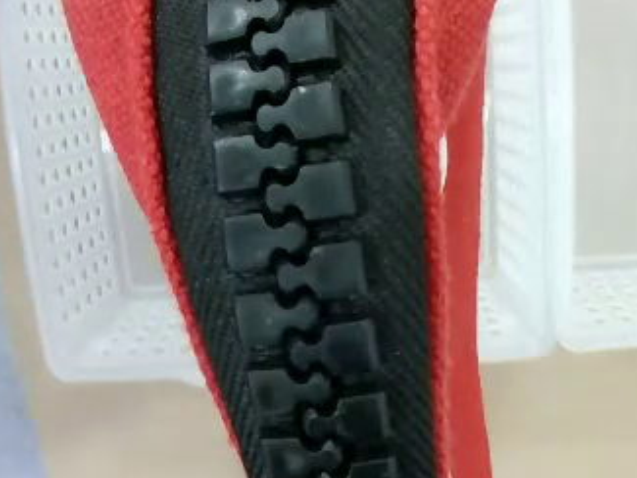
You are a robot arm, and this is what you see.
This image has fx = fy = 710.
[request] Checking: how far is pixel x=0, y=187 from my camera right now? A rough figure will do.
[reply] 35 cm.
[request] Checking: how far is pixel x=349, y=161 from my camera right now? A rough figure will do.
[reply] 6 cm.
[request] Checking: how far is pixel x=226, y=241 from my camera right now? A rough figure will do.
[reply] 7 cm.
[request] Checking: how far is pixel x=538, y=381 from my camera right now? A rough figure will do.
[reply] 36 cm.
